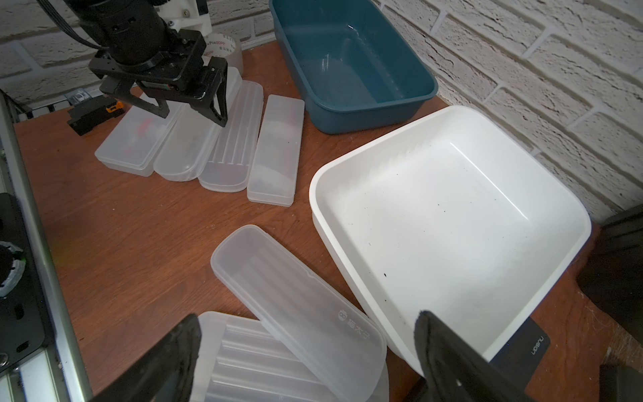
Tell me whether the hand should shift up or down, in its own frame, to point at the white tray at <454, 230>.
down
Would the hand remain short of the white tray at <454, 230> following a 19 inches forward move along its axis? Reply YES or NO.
NO
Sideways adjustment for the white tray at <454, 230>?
right 216 millimetres
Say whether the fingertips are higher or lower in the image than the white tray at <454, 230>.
lower
